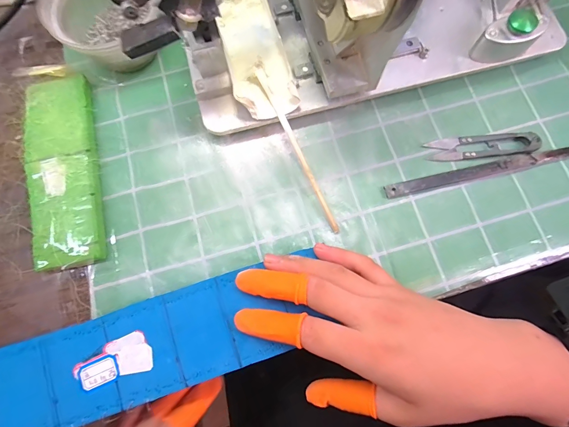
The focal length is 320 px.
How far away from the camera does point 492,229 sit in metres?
0.276

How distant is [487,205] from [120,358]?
324 mm

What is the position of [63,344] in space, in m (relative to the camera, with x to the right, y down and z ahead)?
(-0.160, 0.094, 0.230)

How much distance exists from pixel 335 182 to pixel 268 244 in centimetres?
8.1

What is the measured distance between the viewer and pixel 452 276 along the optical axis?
0.267 meters

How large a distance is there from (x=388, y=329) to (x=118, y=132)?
28.5cm

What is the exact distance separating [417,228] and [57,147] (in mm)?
323

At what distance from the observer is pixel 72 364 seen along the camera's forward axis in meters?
0.227

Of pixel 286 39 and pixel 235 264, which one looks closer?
pixel 235 264

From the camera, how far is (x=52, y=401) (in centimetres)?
22.1

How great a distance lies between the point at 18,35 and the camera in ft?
1.085

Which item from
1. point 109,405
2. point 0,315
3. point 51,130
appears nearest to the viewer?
point 109,405

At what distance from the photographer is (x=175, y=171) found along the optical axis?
11.39 inches

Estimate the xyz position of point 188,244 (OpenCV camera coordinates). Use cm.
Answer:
(-8.2, 2.7, 27.3)

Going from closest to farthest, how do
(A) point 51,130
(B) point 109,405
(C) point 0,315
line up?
(B) point 109,405 → (C) point 0,315 → (A) point 51,130

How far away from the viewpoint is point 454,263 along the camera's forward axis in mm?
270

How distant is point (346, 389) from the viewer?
0.229 m

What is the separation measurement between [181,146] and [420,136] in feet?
0.738

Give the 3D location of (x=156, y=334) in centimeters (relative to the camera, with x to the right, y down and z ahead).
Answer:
(-9.4, 8.8, 23.2)

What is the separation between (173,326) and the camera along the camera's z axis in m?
0.234

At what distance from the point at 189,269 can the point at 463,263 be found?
232mm

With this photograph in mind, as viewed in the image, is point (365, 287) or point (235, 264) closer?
point (365, 287)

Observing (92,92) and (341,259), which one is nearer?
(341,259)
